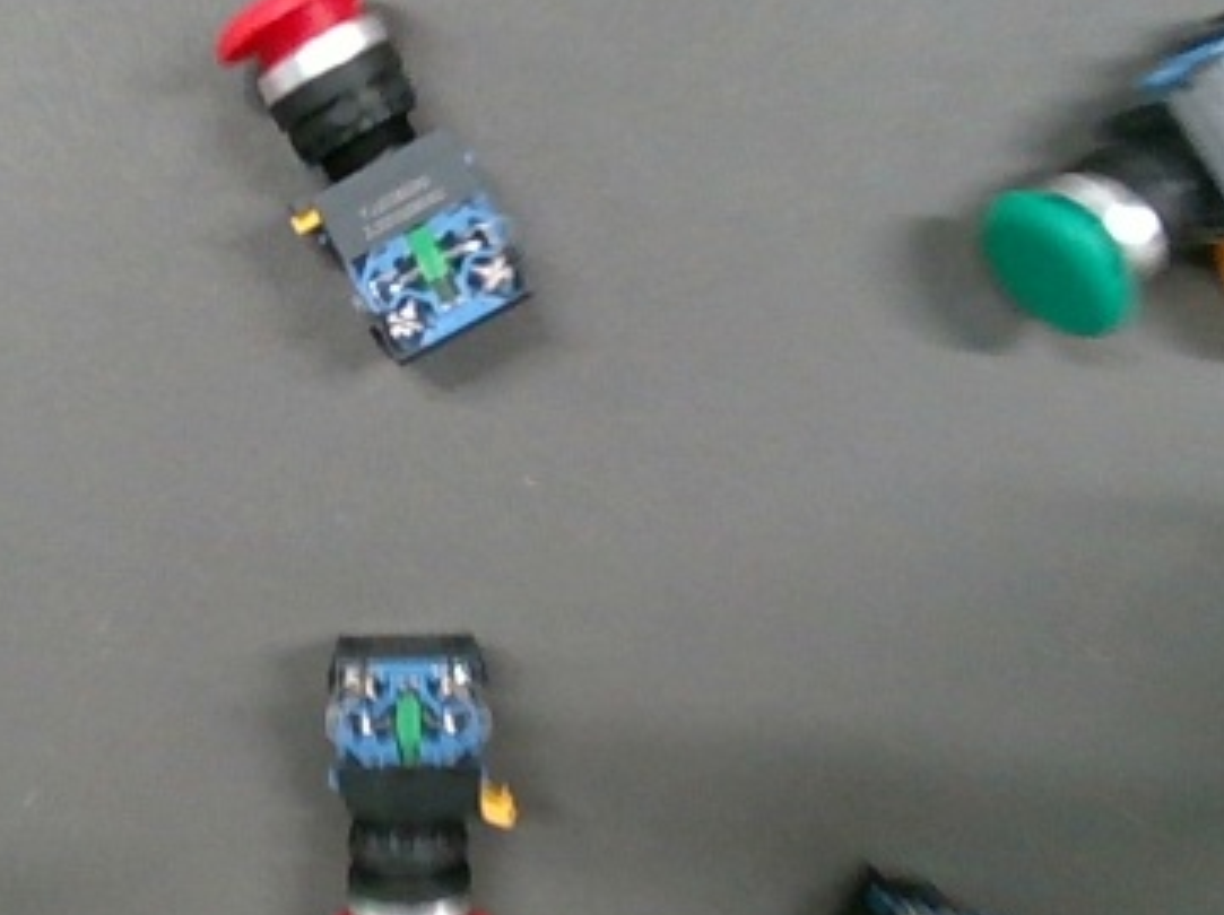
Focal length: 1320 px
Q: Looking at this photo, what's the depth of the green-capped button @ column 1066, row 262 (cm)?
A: About 28.7 centimeters
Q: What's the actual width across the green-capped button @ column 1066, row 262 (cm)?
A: About 4.0 centimeters
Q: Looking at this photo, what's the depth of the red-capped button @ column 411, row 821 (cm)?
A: About 30.1 centimeters
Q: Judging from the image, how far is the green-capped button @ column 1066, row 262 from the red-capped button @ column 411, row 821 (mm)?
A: About 191 millimeters
